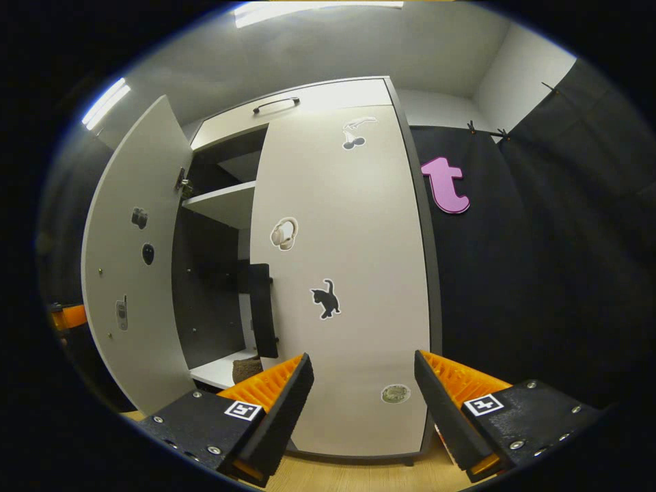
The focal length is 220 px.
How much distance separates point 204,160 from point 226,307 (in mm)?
477

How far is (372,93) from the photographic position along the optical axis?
35.0 centimetres

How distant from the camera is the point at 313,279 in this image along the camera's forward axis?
29.0 cm

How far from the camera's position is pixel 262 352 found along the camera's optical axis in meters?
0.259

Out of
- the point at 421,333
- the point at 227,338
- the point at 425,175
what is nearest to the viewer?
the point at 421,333

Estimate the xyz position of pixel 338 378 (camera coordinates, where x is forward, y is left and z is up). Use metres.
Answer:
(0.257, -0.008, -0.212)

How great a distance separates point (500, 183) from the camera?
2.071 ft

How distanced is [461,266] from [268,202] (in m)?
0.654

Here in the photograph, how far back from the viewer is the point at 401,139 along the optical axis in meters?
0.303

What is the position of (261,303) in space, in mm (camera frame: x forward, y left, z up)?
(271, 90, -84)

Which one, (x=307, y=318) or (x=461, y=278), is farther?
(x=461, y=278)

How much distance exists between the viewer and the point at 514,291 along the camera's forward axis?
54.1cm

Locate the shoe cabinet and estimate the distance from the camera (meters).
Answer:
[323, 96], 0.377 meters

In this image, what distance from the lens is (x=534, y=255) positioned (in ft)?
1.729

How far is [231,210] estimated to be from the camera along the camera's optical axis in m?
0.507

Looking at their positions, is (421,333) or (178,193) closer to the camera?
(421,333)

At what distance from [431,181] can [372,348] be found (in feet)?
2.386

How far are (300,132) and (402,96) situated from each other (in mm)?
1532
